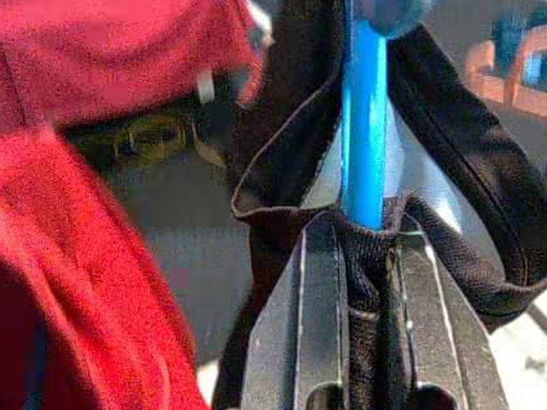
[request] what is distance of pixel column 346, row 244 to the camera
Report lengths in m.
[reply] 0.089
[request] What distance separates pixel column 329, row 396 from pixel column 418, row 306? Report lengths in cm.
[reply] 1.9
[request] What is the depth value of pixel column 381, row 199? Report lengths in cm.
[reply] 9.1
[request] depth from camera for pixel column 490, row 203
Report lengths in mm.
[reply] 134
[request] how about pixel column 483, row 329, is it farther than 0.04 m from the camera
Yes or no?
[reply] yes
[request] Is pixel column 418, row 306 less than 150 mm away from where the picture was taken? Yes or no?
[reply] yes
